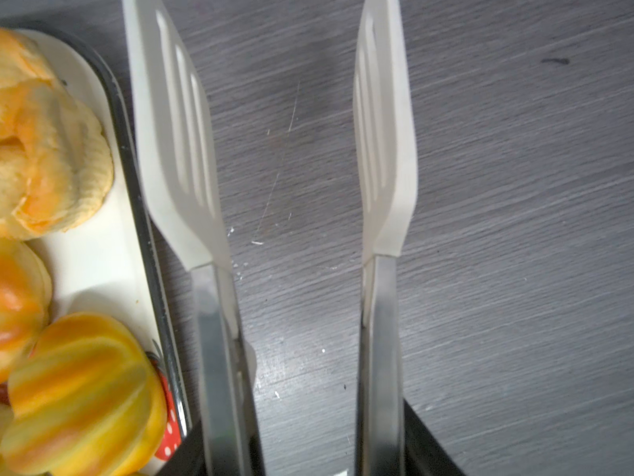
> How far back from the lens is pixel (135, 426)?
14.5 centimetres
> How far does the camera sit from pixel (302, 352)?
17.9 centimetres
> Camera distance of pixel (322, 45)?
16.2 centimetres
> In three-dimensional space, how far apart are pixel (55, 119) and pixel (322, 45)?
14.3 centimetres
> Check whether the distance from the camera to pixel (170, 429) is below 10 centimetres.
Nope
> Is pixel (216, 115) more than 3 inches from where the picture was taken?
Yep
